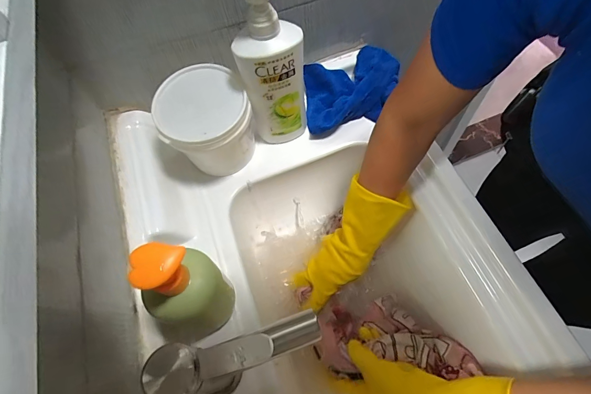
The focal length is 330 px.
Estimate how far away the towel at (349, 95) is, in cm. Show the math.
Edges: (306, 101), (399, 75)
Actual size ≈ 16.1 cm
Apparent size = √((399 - 306)² + (101 - 75)²) = 97 px
Depth = focal length · actual size / apparent size = 330 · 16.1 / 97 = 54.8 cm
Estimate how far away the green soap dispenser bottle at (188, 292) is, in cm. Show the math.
Edges: (147, 242), (212, 333)
Actual size ≈ 10.6 cm
Apparent size = √((212 - 147)² + (333 - 242)²) = 112 px
Depth = focal length · actual size / apparent size = 330 · 10.6 / 112 = 31.2 cm
